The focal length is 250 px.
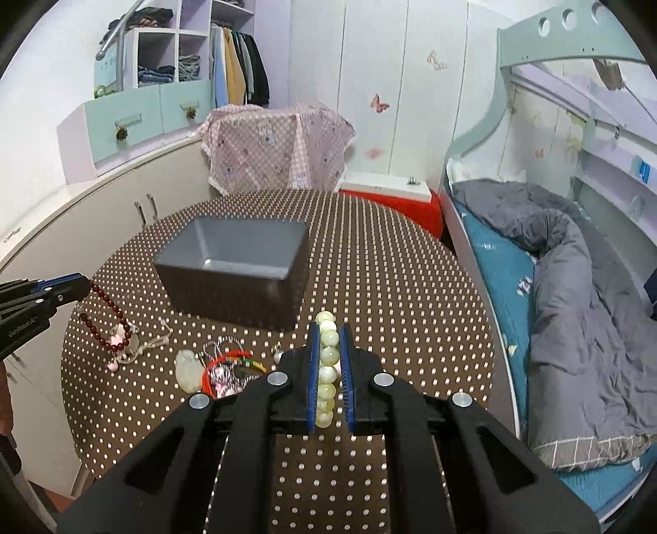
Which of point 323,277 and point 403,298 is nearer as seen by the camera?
point 403,298

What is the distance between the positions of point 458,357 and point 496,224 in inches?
41.75

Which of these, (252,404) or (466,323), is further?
(466,323)

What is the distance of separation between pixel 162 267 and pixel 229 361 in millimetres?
107

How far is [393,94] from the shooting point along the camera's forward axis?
130.1 cm

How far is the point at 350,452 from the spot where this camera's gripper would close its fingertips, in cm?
10.0

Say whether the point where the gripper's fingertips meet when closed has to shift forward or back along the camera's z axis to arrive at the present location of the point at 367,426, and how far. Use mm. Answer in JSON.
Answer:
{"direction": "back", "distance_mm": 69}

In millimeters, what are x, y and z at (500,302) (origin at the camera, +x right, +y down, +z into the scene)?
(549, 110, 664)

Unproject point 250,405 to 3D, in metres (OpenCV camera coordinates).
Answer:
(-0.021, 0.038, 0.061)

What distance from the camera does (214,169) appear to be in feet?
3.45

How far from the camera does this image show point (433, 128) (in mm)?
1370

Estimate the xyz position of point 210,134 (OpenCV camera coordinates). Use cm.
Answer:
(-53.6, -60.7, 95.7)

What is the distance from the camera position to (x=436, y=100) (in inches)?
49.04

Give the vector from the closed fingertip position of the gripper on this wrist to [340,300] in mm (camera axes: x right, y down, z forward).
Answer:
(13, -2, 142)

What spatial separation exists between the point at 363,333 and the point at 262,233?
154 millimetres

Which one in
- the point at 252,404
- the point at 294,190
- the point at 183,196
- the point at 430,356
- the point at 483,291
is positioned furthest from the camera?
the point at 183,196

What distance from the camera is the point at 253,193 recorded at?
1.640 ft

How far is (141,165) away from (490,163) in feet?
6.40

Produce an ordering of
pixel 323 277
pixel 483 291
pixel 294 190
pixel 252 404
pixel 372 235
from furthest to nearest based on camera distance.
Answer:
pixel 483 291 → pixel 294 190 → pixel 372 235 → pixel 323 277 → pixel 252 404

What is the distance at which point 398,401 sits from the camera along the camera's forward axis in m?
0.06

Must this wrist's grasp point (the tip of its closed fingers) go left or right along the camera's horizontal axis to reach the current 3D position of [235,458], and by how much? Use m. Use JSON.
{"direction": "left", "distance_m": 0.021}

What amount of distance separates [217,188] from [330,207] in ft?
2.95

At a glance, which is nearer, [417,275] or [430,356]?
[430,356]

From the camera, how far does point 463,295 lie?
0.28 meters

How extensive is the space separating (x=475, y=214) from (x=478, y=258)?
14.54 inches

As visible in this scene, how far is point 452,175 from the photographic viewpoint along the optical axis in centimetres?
136.7

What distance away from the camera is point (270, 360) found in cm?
20.9
